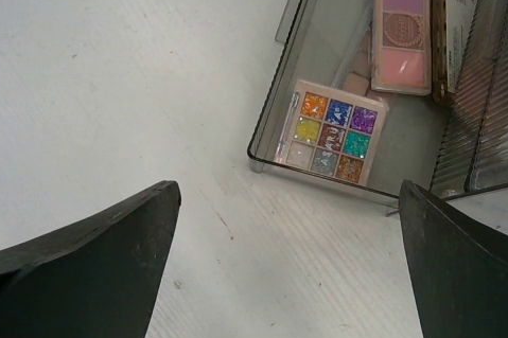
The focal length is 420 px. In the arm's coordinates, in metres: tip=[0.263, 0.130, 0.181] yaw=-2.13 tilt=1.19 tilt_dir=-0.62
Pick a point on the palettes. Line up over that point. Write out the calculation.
Palettes: at (332, 129)
Spot straight below the gripper: (259, 233)
Gap right in the picture ~ 0.049 m
Gap up in the picture ~ 0.074 m
Picture right, in the arm's axes = (cos(yaw), sin(yaw)) = (cos(-2.13), sin(-2.13)) = (-0.531, -0.848)
Picture up, in the arm's axes = (-sin(yaw), cos(yaw)) = (0.848, -0.531)
Move = gap right * picture right + gap up * picture up = 0.049 * (-0.531, -0.848) + 0.074 * (0.848, -0.531) = (0.037, -0.081) m
Target = tip + move = (0.263, 0.130) + (0.037, -0.081) = (0.300, 0.049) m
Length of the move = sqrt(0.037**2 + (-0.081)**2) = 0.089 m
Lined up already (within 0.02 m)? 0.089 >= 0.02, so no
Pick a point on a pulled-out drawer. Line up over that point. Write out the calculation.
Pulled-out drawer: at (321, 172)
Spot straight below the gripper: (259, 233)
Gap right in the picture ~ 0.043 m
Gap up in the picture ~ 0.045 m
Picture right, in the arm's axes = (cos(yaw), sin(yaw)) = (cos(-2.13), sin(-2.13)) = (-0.531, -0.848)
Picture up, in the arm's axes = (-sin(yaw), cos(yaw)) = (0.848, -0.531)
Move = gap right * picture right + gap up * picture up = 0.043 * (-0.531, -0.848) + 0.045 * (0.848, -0.531) = (0.015, -0.060) m
Target = tip + move = (0.263, 0.130) + (0.015, -0.060) = (0.278, 0.070) m
Length of the move = sqrt(0.015**2 + (-0.060)**2) = 0.062 m
Lined up already (within 0.02 m)? 0.062 >= 0.02, so no
